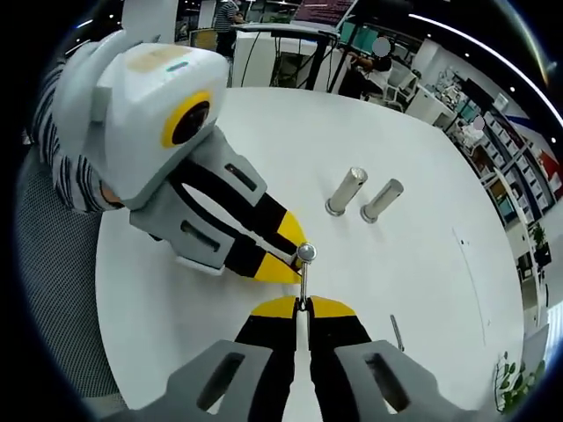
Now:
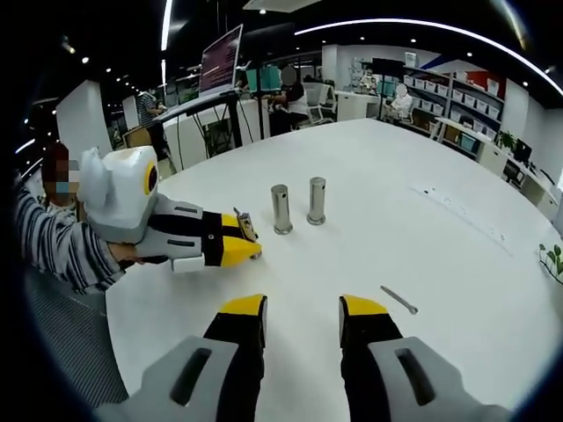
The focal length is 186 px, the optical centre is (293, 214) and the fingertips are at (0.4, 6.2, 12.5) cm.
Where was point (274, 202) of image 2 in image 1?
[346, 182]
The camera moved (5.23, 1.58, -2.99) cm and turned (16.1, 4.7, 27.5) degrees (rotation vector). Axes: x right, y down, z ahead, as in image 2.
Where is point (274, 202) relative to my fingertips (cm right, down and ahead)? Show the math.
In image 1: (346, 182)
Lens distortion: small
Corrected for the turn = (346, 182) rotated by (-16.1, -4.7, -27.5) degrees = (322, 216)
Disparity in x = 322 - 274 = 48 px
Pixels from centre = 322 - 293 = 29 px
Depth = (focal length * move right - pixels from centre * move ahead) / disparity = (186 * 5.23 - 29 * (-2.99)) / 48 = (972.78 - (-86.71)) / 48 = 1059.49 / 48 = 22.1 cm
Right of the camera = (x - centre x) * depth / focal length = (274 - 293) * 22.1 / 186 = -2.3 cm
Down from the camera = (y - centre y) * depth / focal length = (202 - 214) * 22.1 / 186 = -1.4 cm
Offset = (right, down, depth) - fingertips = (-2.3, -1.4, 22.1) - (0.4, 6.2, 12.5) = (-2.7, -7.6, 9.6) cm
Would closing now pinch that exact spot? no
